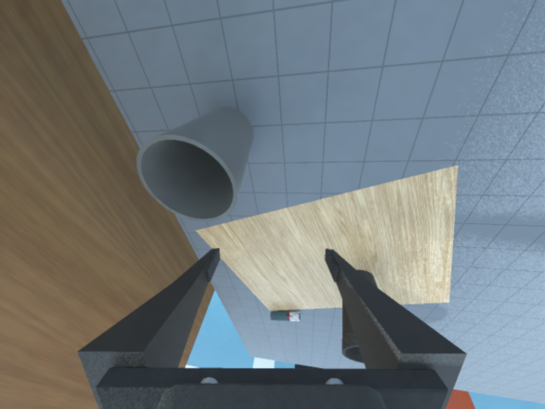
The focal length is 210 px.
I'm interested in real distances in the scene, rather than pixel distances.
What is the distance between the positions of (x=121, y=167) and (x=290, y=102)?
18.37 inches

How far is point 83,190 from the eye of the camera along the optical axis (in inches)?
15.81

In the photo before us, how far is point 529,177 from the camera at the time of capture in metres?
0.200

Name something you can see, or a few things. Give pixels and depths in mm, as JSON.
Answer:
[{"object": "cup", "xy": [193, 169], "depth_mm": 193}, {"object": "battery", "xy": [285, 316], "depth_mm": 453}]

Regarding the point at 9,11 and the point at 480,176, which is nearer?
the point at 480,176

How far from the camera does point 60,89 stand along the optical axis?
0.362m

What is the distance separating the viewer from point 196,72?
0.186 metres

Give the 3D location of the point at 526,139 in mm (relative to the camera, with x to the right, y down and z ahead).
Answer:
(219, -56, 180)

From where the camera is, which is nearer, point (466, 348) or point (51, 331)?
point (51, 331)

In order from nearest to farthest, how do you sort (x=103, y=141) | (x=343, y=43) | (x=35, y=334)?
(x=343, y=43) → (x=35, y=334) → (x=103, y=141)

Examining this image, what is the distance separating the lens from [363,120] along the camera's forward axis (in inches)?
7.50

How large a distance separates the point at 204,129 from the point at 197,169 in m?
0.064

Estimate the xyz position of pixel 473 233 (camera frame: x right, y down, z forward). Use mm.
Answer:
(242, 34, 252)

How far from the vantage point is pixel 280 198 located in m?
0.264

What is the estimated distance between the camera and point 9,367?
30.8 centimetres

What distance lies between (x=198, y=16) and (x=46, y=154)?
0.371 m

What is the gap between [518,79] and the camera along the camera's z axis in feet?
0.512

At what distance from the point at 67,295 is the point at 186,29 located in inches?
18.90
